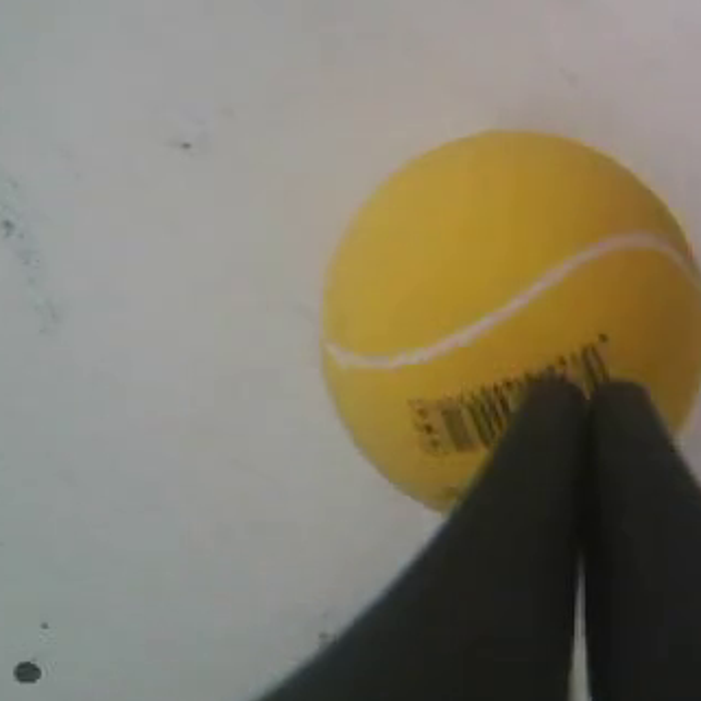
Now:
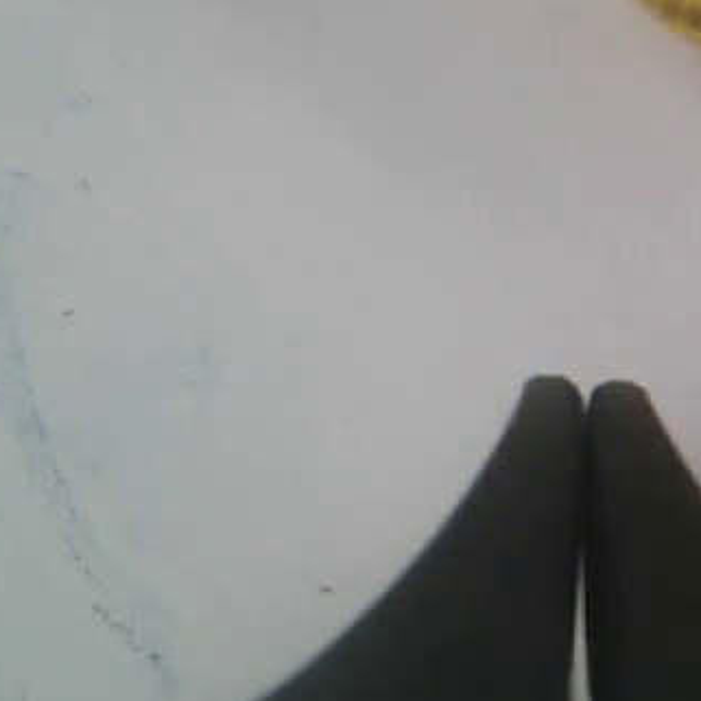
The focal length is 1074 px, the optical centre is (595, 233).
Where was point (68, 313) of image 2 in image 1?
out of view
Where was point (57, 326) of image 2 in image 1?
out of view
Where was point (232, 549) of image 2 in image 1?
[73, 108]
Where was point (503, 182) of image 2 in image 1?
out of view
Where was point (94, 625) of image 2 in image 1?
out of view
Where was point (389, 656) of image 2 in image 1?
on the gripper
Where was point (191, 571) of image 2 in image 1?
[31, 133]
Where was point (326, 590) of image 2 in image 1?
[185, 149]
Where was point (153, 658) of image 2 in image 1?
[7, 228]
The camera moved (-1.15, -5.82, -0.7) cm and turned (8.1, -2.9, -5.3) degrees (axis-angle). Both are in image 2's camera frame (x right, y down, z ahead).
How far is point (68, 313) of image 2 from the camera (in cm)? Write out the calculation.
Same point in image 1: out of view, so can't triangulate
Estimated depth ≈ 18.5 cm
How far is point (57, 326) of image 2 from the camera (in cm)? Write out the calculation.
Same point in image 1: out of view, so can't triangulate
Estimated depth ≈ 18.5 cm
